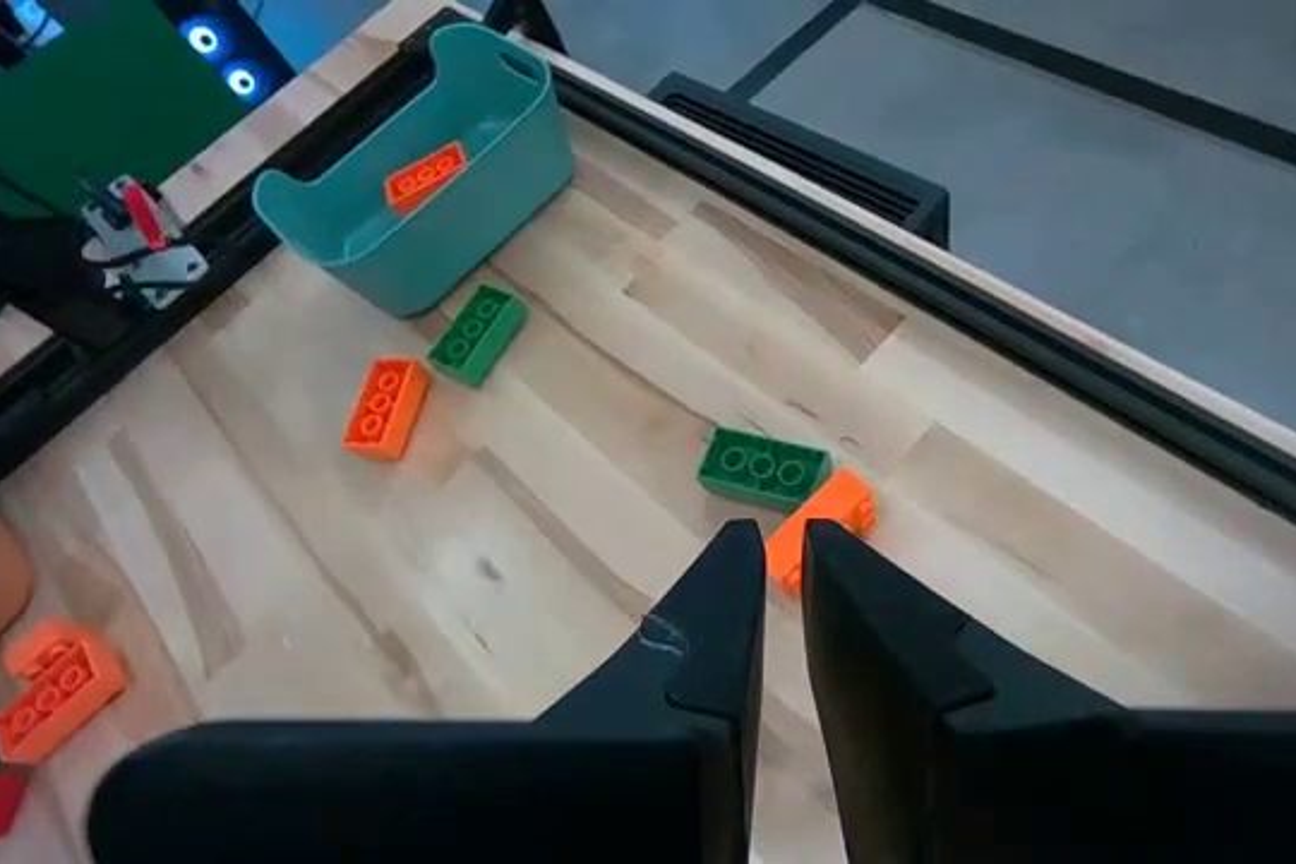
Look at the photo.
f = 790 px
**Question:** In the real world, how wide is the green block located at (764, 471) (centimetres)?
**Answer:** 3.5 centimeters.

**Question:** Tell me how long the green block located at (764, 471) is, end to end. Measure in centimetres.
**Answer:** 6.4 centimeters.

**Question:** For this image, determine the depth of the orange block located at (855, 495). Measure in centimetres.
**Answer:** 37.9 centimeters.

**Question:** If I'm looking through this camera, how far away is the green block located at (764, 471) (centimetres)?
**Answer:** 41.2 centimeters.

